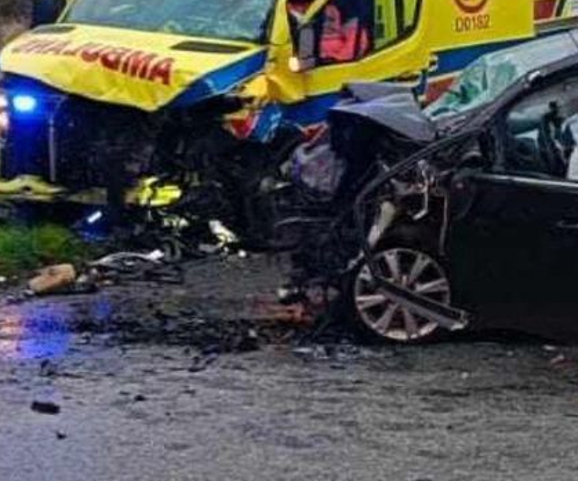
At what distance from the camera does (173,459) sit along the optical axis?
248 inches

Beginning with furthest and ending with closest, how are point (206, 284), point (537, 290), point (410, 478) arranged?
point (206, 284) > point (537, 290) > point (410, 478)

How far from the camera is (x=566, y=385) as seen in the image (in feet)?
25.5

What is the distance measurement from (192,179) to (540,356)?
355 cm

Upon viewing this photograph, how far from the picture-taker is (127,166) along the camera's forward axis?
11.2 m

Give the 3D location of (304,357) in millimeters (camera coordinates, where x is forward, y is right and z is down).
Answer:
(8247, 78, 600)

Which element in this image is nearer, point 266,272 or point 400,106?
point 400,106

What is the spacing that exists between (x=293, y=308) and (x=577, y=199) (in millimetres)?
2014

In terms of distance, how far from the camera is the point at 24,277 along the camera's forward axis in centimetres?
1070

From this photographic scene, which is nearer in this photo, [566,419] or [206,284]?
[566,419]

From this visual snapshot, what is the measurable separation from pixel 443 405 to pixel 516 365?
0.98 m

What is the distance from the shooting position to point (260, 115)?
35.8 ft

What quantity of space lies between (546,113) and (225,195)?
10.9 feet

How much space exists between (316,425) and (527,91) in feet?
7.21

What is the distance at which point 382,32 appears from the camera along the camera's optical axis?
1212 cm

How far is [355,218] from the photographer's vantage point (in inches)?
324

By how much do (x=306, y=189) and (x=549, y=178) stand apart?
1.41 metres

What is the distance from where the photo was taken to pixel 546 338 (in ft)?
26.0

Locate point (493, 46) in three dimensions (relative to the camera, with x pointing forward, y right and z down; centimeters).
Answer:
(1307, 164, -156)

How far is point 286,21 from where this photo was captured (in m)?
11.3

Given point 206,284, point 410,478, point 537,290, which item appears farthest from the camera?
point 206,284

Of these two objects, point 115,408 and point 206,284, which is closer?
point 115,408

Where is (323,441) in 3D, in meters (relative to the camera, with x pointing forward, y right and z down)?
(6.62, 0.14, 0.83)
